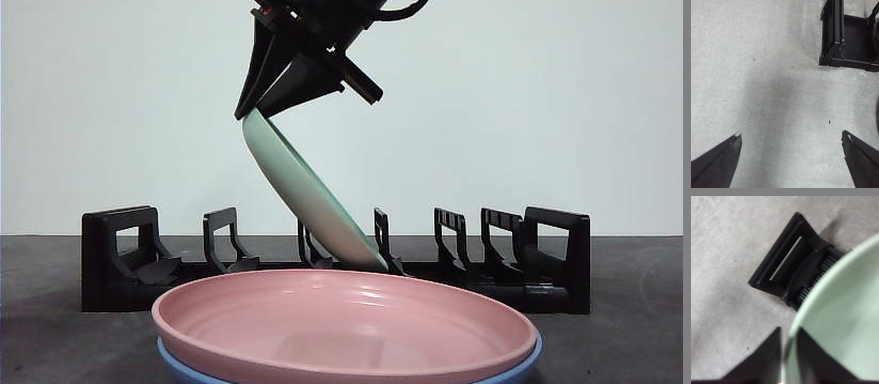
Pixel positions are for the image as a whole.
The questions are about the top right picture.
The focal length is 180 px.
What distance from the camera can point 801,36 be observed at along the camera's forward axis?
367 millimetres

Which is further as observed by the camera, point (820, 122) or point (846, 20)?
point (846, 20)

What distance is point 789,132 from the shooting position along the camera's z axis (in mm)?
307

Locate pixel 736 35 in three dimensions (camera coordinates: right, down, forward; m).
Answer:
(-0.093, -0.113, 0.348)

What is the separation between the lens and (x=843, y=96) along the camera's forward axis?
0.340 m

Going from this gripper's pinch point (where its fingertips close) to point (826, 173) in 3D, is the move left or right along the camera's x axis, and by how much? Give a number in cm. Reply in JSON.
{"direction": "right", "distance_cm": 6.2}

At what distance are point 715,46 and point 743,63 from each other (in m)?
0.061

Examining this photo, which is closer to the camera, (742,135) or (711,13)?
(742,135)

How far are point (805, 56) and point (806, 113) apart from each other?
0.115 m

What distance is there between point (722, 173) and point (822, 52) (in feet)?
1.009

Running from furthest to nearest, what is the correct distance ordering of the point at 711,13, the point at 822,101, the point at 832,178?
the point at 711,13 → the point at 822,101 → the point at 832,178

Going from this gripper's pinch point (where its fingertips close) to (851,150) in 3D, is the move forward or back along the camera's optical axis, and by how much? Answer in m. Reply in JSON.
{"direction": "back", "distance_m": 0.021}

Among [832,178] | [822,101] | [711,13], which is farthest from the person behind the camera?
[711,13]

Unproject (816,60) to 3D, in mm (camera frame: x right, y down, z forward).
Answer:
(63, -67, 355)

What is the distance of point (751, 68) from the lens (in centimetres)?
33.2

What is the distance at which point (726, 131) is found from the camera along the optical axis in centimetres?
29.5

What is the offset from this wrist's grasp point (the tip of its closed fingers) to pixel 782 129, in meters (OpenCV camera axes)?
(-0.010, 0.031, 0.185)

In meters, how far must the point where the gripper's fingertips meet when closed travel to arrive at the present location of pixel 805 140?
0.193

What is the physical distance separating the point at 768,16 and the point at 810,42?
102mm

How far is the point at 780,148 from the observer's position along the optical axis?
0.298 m

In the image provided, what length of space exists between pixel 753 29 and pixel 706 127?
20.2cm

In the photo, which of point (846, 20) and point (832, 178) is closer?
point (832, 178)

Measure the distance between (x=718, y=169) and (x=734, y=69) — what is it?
254 millimetres

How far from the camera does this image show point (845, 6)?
15.97 inches

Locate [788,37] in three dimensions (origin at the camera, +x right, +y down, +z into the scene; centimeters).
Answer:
(0.8, -11.5, 36.2)

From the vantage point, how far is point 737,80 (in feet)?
1.056

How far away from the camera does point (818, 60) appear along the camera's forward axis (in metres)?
0.355
